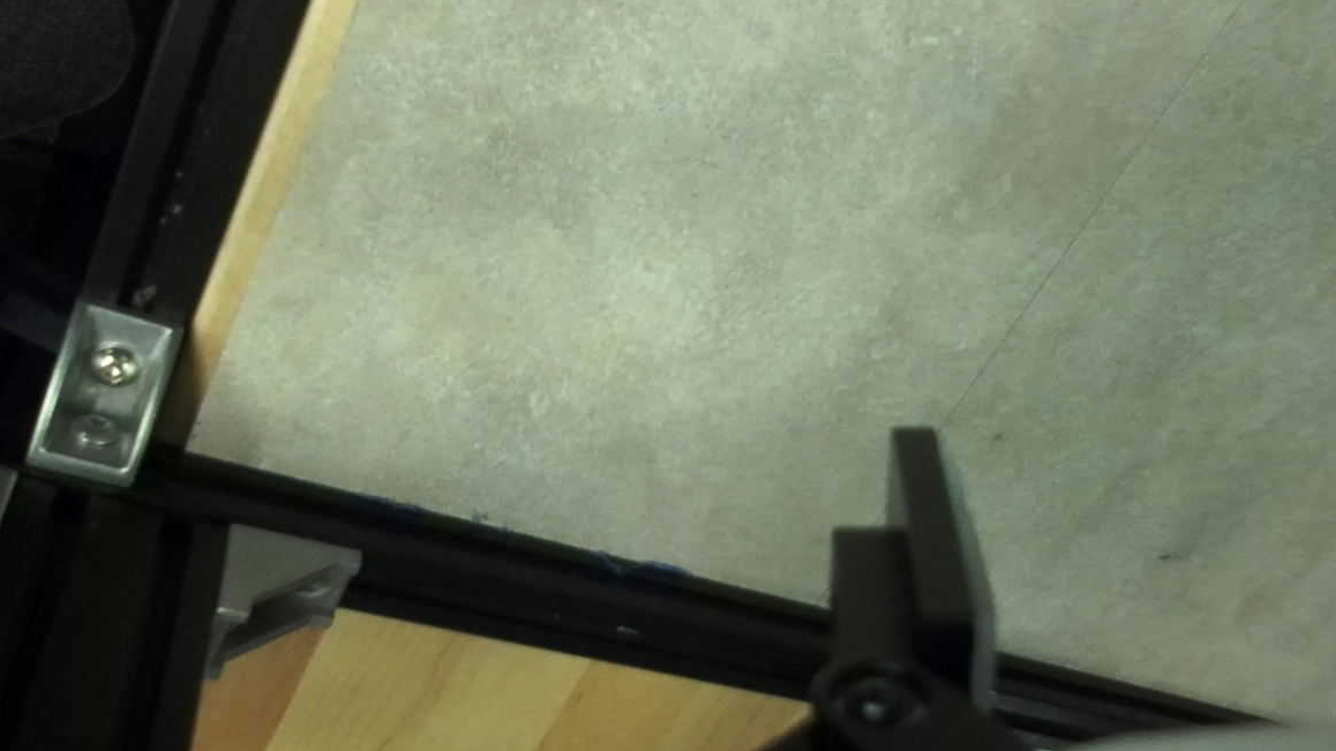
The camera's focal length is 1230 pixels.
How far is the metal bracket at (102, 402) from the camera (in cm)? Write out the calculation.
Physical size ≈ 3.4 cm
Edges: (79, 476), (131, 314)
Apparent size = √((131 − 79)² + (476 − 314)²) = 170 px
Distance from the camera = focal length × physical size ÷ apparent size = 1230 × 3.4 ÷ 170 = 24.6 cm
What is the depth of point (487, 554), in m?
0.298
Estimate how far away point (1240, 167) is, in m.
0.303
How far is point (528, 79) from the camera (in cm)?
24.3
